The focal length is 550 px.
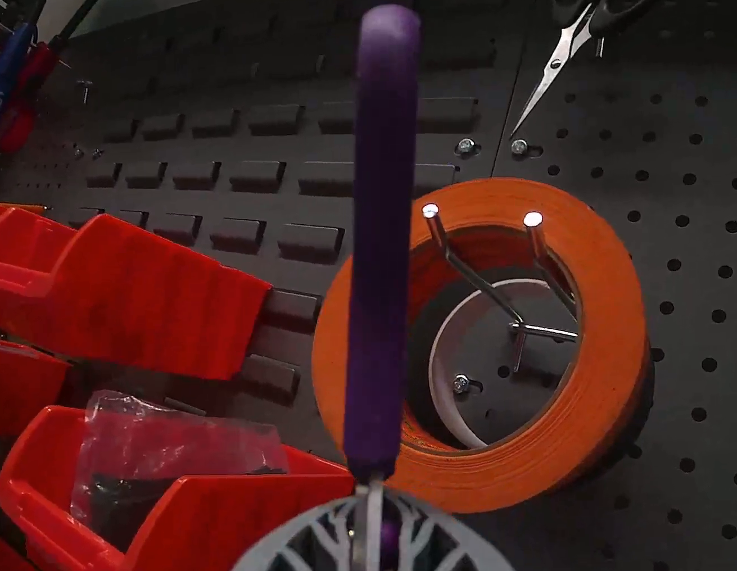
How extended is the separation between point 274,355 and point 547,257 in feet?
0.804

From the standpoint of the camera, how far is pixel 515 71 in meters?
0.367

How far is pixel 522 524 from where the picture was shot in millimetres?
269

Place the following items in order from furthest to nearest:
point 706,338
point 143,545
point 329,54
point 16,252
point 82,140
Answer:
point 82,140, point 329,54, point 16,252, point 706,338, point 143,545

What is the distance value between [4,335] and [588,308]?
2.035ft

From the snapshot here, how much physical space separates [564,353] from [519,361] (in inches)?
0.95

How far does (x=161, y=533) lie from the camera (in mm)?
185

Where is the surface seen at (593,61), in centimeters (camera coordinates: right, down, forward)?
(14.0, -14.3, 34.2)

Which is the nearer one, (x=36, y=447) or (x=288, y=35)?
(x=36, y=447)

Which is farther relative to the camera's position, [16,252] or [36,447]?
[16,252]

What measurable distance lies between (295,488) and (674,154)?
0.273 meters

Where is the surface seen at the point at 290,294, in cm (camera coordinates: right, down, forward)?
(-5.5, 0.5, 38.5)

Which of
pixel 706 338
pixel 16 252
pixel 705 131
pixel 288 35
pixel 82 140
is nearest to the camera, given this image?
pixel 706 338

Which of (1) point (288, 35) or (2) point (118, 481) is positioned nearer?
(2) point (118, 481)

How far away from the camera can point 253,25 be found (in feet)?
1.699

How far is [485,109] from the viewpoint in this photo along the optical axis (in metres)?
0.368

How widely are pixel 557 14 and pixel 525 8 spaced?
8.8 centimetres

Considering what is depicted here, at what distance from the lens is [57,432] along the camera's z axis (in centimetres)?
24.4

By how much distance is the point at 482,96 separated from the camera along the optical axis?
37.2 cm

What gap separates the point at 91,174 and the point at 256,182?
241mm

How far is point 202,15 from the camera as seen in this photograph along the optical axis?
22.38 inches

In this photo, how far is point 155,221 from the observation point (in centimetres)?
48.9

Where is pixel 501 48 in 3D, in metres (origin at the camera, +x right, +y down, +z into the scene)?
(0.091, -0.165, 0.379)
